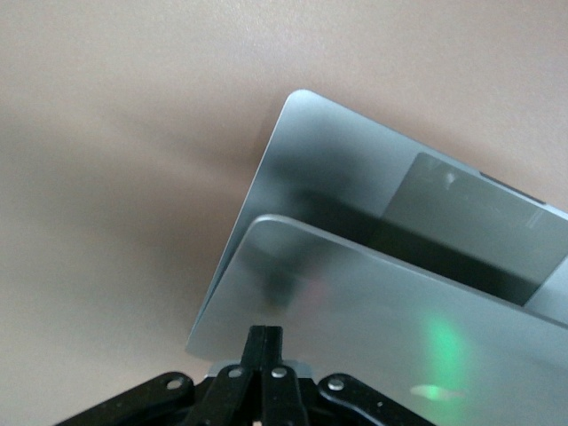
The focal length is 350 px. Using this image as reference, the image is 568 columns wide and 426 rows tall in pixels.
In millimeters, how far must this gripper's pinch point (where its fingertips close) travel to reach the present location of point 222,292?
48

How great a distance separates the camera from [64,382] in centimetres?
28.4

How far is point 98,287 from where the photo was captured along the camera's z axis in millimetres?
247

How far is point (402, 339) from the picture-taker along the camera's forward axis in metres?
0.200

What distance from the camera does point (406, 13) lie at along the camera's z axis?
0.180 metres

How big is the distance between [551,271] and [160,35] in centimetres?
29.5

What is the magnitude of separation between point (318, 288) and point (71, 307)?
0.192m

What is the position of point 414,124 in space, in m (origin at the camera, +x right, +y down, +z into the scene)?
(0.076, -0.055, 0.204)

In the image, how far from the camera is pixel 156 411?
9.9 centimetres

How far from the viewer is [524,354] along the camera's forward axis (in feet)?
0.656

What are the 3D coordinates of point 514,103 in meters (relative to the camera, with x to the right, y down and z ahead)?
(0.133, -0.066, 0.199)

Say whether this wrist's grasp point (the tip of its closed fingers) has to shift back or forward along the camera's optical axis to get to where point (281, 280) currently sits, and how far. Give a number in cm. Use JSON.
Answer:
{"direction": "forward", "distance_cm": 2.1}

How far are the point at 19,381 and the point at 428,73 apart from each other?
0.382m

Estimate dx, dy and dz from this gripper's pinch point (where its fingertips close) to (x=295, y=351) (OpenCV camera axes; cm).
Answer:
(1.6, 2.2, 5.2)

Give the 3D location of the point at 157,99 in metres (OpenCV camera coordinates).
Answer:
(-0.074, -0.067, 0.196)

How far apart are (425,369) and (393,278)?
8.0 centimetres

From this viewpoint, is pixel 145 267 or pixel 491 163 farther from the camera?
pixel 145 267

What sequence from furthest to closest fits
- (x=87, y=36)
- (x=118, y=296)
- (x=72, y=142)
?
(x=118, y=296)
(x=72, y=142)
(x=87, y=36)

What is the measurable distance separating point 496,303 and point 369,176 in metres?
0.097

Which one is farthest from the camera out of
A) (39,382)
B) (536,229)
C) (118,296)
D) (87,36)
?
(39,382)

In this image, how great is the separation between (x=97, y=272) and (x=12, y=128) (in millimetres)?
104

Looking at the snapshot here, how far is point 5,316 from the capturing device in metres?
0.256

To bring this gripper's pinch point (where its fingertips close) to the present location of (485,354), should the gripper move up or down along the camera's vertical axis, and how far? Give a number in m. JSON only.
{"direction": "down", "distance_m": 0.020}

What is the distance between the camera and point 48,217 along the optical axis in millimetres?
224

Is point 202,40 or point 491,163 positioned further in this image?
point 491,163

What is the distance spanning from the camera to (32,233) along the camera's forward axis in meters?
0.229

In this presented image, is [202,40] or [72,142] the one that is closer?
[202,40]
